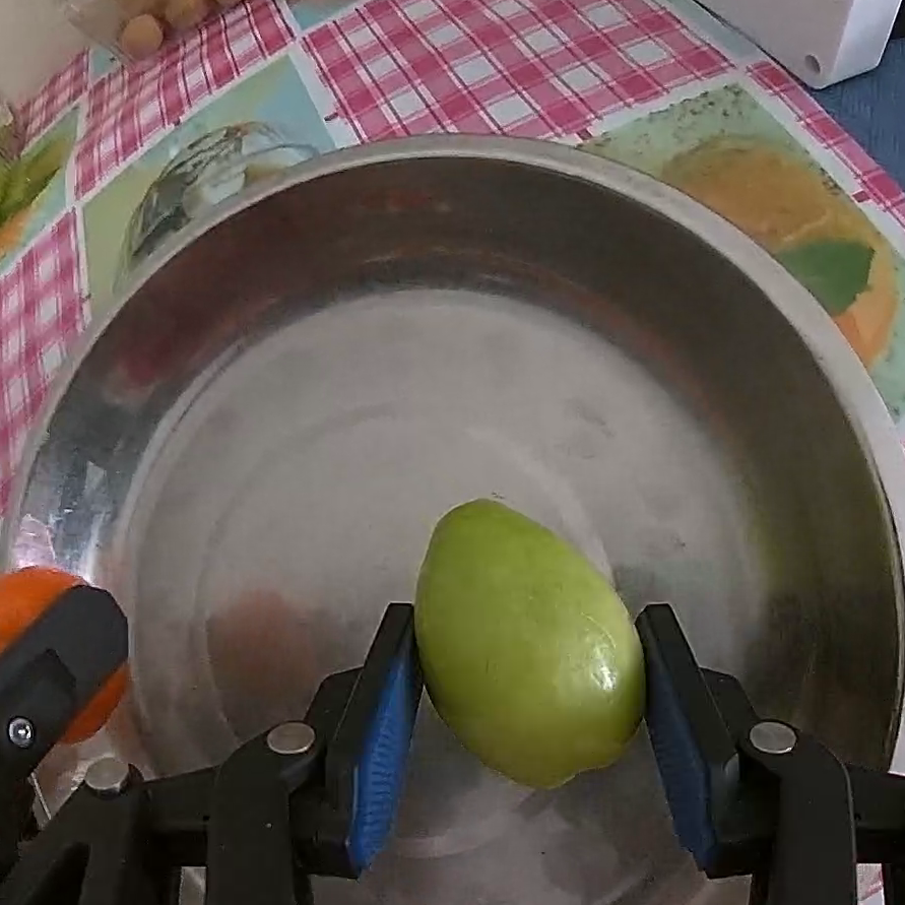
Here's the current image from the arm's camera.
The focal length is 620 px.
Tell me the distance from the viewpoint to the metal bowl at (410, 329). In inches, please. 6.3 in
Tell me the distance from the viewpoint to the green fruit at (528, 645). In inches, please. 3.8 in
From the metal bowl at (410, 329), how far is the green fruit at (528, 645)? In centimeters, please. 9.4 cm
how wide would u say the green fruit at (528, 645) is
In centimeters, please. 3.7 cm
